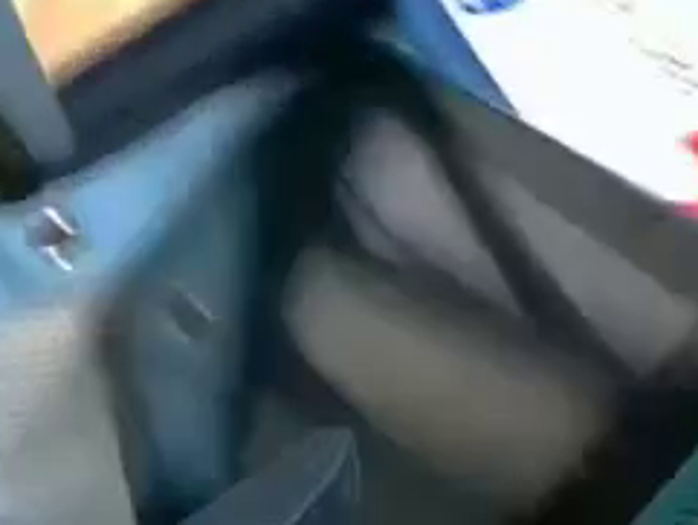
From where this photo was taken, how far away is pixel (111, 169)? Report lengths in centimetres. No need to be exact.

Looks like 21cm.

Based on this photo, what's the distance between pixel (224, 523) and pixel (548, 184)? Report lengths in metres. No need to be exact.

Estimated: 0.10m.

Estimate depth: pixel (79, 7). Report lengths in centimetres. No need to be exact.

I'd say 39cm.

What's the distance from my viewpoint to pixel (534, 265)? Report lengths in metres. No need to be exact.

The camera is 0.15m from pixel (534, 265).

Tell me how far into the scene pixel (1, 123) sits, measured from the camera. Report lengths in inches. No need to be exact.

Maybe 5in.

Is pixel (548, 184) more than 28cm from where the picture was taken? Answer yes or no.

No.

